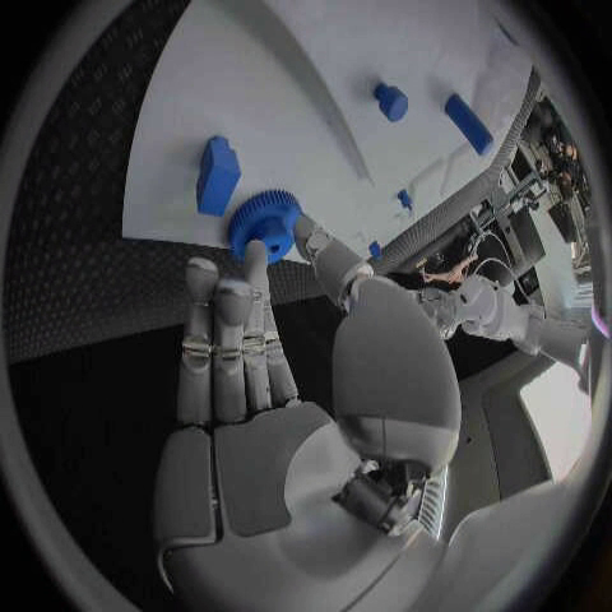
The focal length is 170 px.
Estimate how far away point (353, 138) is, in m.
0.088
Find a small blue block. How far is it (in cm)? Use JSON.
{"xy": [218, 176], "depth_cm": 5.4}
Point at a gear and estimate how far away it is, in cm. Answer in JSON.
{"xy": [265, 226], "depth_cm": 11.1}
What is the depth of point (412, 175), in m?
0.150
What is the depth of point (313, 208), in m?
0.142
